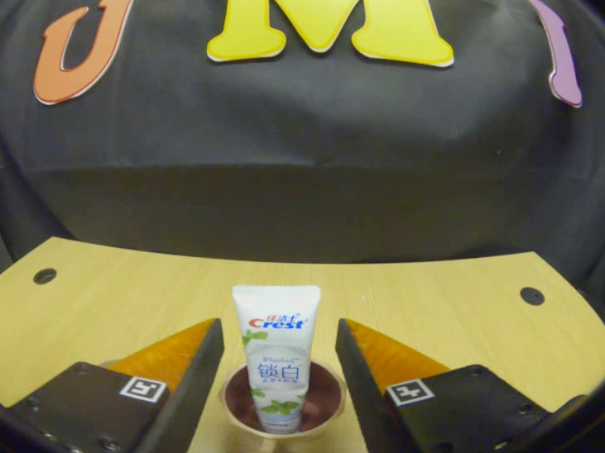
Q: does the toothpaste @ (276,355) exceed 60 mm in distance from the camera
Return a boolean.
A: true
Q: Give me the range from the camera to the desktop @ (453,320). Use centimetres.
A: Its depth is about 30.8 cm.
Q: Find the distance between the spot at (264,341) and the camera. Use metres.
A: Close to 0.141 m.
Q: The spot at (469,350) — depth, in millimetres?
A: Maybe 250 mm.
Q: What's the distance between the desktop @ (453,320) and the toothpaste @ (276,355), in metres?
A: I get 0.287 m.
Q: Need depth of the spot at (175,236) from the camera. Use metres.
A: 0.432 m from the camera.
